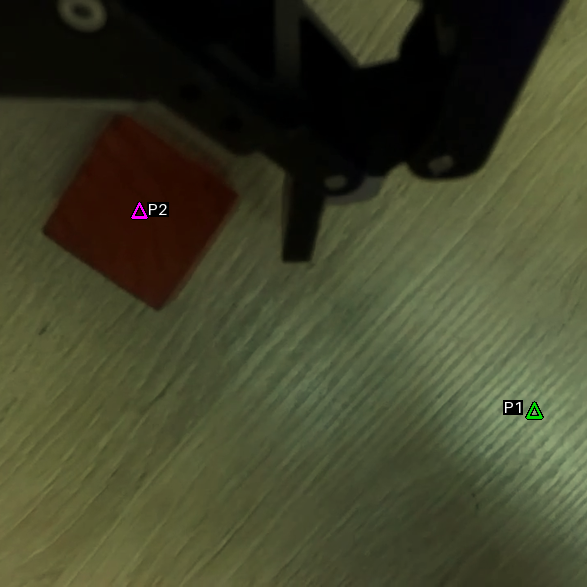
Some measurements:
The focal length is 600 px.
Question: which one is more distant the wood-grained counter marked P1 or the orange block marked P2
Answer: the wood-grained counter

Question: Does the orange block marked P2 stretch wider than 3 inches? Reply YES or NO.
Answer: NO

